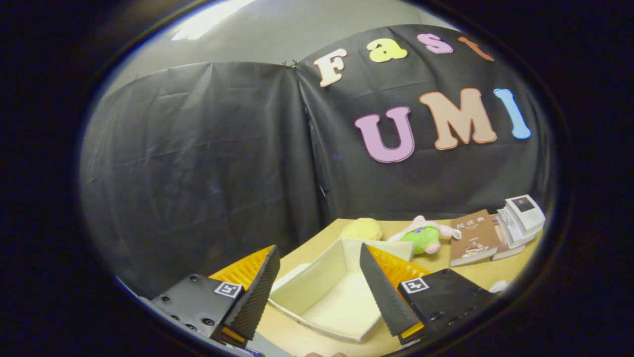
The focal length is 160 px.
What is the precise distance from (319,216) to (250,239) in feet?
1.63

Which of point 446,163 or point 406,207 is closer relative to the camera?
point 446,163

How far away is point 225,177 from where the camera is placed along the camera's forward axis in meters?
0.69

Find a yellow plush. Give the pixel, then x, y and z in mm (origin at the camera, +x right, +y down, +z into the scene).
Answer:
(362, 229), at (156, 189, 569)

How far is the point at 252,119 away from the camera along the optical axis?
0.82 meters

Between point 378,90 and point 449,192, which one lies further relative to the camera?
point 378,90

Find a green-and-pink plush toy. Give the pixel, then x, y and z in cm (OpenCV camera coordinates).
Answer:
(425,236), at (31.0, 17.5, 38.7)

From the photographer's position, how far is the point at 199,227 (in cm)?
55.6

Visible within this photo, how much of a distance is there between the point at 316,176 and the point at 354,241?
79.5cm

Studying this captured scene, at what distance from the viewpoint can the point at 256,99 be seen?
83.9 cm

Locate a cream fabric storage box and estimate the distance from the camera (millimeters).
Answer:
[317,282], 313 millimeters

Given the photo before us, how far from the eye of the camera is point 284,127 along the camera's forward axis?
978 mm

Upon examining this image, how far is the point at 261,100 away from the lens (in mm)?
866

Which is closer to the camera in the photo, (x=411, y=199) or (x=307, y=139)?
(x=411, y=199)

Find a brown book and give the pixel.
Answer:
(473, 237)

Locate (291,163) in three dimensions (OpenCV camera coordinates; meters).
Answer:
(-0.183, -0.151, 1.001)

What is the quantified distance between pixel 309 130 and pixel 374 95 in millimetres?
536

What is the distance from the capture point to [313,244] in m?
0.68

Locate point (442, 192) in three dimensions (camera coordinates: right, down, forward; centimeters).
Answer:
(63.8, 4.7, 68.2)

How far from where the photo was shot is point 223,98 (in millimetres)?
684

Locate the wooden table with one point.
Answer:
[467,272]

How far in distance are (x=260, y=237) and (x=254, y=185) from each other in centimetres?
31.5
